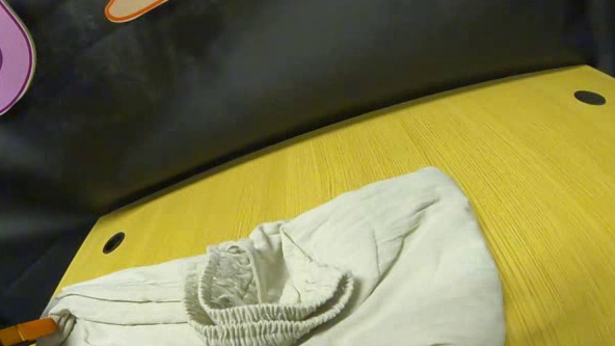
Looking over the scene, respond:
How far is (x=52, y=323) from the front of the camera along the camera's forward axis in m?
0.295

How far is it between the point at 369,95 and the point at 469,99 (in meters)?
0.161

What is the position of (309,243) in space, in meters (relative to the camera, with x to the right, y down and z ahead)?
(0.002, 0.069, 0.281)

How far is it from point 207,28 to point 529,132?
438mm

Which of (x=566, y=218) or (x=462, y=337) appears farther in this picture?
(x=566, y=218)

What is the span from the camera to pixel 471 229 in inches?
8.94

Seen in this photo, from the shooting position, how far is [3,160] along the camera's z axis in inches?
14.70

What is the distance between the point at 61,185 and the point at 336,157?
1.461ft

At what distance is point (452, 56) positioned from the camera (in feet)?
1.537

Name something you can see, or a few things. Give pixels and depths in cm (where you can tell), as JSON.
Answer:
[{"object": "yellow wood-grain desk", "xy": [610, 202]}, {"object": "off-white trousers", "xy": [402, 285], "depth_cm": 21.2}, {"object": "gathered elastic waistband", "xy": [262, 316], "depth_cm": 19.8}]

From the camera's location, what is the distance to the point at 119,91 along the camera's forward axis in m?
0.398

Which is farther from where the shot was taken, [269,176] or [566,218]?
[269,176]

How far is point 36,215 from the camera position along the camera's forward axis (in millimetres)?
456

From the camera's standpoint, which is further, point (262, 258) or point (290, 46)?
point (290, 46)

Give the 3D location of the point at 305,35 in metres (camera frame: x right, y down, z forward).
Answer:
(0.002, -0.216, 0.427)

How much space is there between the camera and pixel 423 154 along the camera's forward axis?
400 millimetres

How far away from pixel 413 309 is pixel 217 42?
41.0 centimetres

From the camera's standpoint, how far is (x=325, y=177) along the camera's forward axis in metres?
0.421
